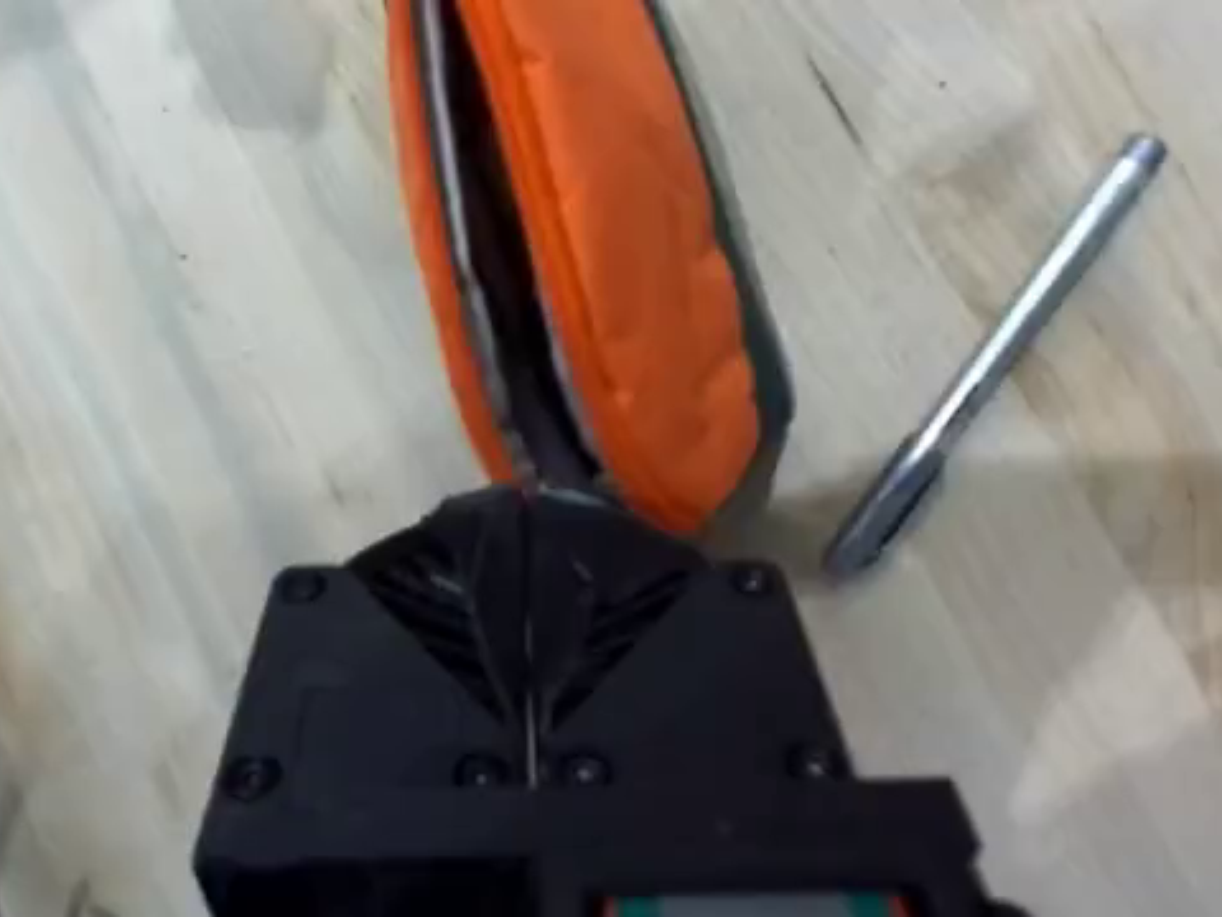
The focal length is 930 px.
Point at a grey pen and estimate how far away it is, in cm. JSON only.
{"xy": [996, 357], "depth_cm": 25.8}
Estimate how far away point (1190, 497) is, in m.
0.250
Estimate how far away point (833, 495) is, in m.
0.281
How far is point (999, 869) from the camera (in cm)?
26.7
